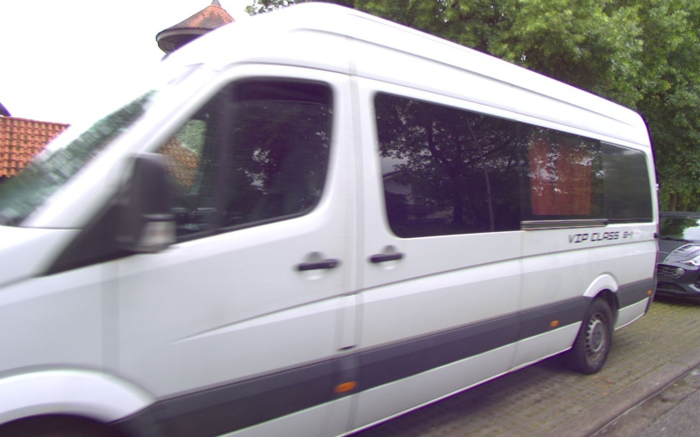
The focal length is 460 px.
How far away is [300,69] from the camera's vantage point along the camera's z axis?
7.18ft

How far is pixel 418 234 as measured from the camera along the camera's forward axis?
2.63 metres

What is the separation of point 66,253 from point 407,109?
1830 millimetres

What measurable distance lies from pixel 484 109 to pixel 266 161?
1677 mm

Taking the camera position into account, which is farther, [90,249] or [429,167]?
[429,167]

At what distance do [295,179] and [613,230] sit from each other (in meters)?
3.38

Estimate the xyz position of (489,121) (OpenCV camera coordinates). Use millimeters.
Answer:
(938, -624, 3071)

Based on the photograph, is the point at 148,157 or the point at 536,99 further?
the point at 536,99

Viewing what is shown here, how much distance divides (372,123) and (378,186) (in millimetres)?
332

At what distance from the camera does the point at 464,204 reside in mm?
2869

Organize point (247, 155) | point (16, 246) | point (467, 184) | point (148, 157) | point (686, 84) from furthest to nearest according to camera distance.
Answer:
point (686, 84) → point (467, 184) → point (247, 155) → point (148, 157) → point (16, 246)

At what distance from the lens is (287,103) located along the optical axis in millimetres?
2144

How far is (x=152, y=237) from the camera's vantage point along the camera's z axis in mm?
1755

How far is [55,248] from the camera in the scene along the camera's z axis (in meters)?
1.59

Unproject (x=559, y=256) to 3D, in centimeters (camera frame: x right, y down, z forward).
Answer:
(166, 29, 363)

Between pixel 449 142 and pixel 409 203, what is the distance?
0.59 meters

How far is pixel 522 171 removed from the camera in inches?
129

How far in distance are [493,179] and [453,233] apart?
1.45 feet

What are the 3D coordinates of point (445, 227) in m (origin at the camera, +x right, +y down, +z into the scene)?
(0.56, 0.05, 2.71)

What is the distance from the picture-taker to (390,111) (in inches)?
97.4

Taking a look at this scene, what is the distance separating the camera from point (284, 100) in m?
2.12

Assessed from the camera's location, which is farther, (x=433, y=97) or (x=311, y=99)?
(x=433, y=97)

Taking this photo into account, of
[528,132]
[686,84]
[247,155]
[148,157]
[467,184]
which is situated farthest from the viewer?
[686,84]
